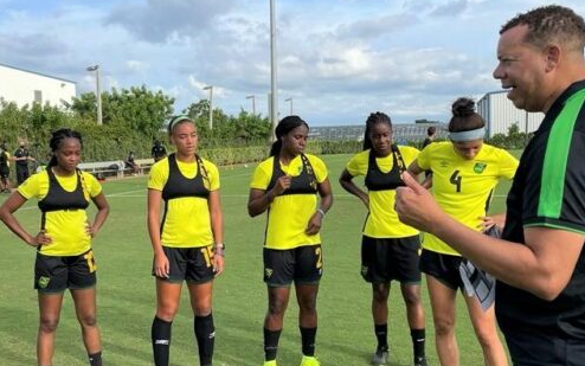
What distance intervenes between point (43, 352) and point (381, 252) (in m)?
2.96

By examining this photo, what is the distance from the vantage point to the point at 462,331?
6573mm

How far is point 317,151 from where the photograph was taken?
62.4 m

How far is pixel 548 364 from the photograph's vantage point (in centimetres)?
210

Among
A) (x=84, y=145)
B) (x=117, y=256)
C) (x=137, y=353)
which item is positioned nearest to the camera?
(x=137, y=353)

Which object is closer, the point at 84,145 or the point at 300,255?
the point at 300,255

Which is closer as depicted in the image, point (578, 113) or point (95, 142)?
point (578, 113)

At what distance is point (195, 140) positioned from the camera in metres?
5.22

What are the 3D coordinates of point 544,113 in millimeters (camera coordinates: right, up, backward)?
(882, 249, -2246)

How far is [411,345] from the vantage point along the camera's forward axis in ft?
20.3

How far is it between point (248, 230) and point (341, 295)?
5.72 metres

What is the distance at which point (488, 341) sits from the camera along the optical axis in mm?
4395

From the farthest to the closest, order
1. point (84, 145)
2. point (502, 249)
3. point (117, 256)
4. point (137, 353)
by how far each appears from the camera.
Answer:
point (84, 145)
point (117, 256)
point (137, 353)
point (502, 249)

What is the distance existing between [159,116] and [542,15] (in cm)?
4319

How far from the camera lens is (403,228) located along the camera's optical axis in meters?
5.61

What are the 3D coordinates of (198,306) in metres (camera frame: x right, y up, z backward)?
(-0.81, -1.04, -5.28)

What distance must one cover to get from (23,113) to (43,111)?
1156mm

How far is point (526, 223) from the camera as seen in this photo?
201cm

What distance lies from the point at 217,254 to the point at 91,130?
29905 mm

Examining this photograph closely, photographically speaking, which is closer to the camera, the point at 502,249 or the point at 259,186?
the point at 502,249

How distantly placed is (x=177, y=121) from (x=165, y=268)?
4.12 ft

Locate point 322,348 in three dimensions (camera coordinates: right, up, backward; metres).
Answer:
(0.28, -1.59, -6.10)

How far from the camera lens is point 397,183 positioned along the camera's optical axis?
5.72m
